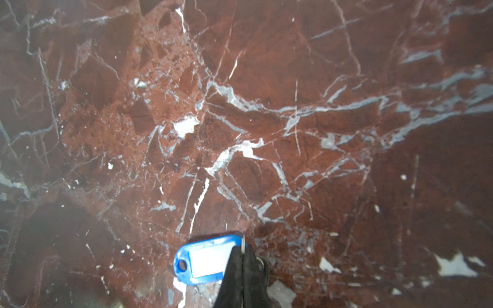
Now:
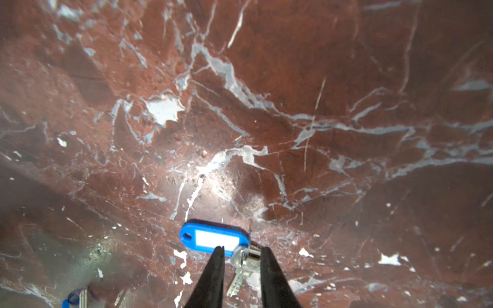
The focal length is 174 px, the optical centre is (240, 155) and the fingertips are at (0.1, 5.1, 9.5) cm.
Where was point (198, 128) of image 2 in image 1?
[208, 134]
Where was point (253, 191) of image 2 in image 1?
[254, 185]
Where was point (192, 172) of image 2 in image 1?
[200, 174]
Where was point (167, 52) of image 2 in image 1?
[191, 90]
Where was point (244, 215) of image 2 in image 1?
[248, 216]
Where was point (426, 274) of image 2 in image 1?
out of view
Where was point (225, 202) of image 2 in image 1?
[229, 202]
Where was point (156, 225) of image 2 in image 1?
[161, 242]
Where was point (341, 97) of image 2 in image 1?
[313, 88]
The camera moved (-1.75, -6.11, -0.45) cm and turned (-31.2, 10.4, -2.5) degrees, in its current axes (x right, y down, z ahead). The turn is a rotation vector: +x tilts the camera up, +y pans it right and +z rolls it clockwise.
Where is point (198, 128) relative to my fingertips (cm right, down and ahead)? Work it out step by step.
Match in image 1: (208, 134)
Lens distortion: small
Without the rotation = (208, 134) rotated by (31.2, -10.4, 2.5) degrees = (163, 10)
Disparity in y = 10 - 128 = -118 px
Pixels from centre = 10 - 155 = -145 px
Depth = (focal length * move down - pixels from centre * move ahead) / disparity = (174 * (-6.11) - (-145) * (-0.45)) / (-118) = (-1063.14 - 65.25) / (-118) = -1128.39 / (-118) = 9.6 cm
Right of the camera = (x - centre x) * depth / focal length = (198 - 240) * 9.6 / 174 = -2.3 cm
Down from the camera = (y - centre y) * depth / focal length = (128 - 155) * 9.6 / 174 = -1.5 cm
From the fingertips = (right, down, depth) - fingertips = (-2.3, -1.5, 9.6) - (0.1, 5.1, 9.5) = (-2.4, -6.6, 0.1) cm
Is that point where the fingertips would close? no
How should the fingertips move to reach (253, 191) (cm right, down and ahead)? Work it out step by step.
Match in image 1: (254, 185)
Lens distortion: small
Without the rotation = (254, 185) rotated by (31.2, -10.4, 2.5) degrees = (222, 86)
Disparity in y = 86 - 191 = -105 px
Pixels from centre = 86 - 155 = -69 px
Depth = (focal length * move down - pixels from centre * move ahead) / disparity = (174 * (-6.11) - (-69) * (-0.45)) / (-105) = (-1063.14 - 31.05) / (-105) = -1094.19 / (-105) = 10.4 cm
Right of the camera = (x - centre x) * depth / focal length = (253 - 240) * 10.4 / 174 = 0.8 cm
Down from the camera = (y - centre y) * depth / focal length = (191 - 155) * 10.4 / 174 = 2.2 cm
From the fingertips = (right, down, depth) - fingertips = (0.8, 2.2, 10.4) - (0.1, 5.1, 9.5) = (0.7, -2.9, 0.9) cm
Is that point where the fingertips would close? no
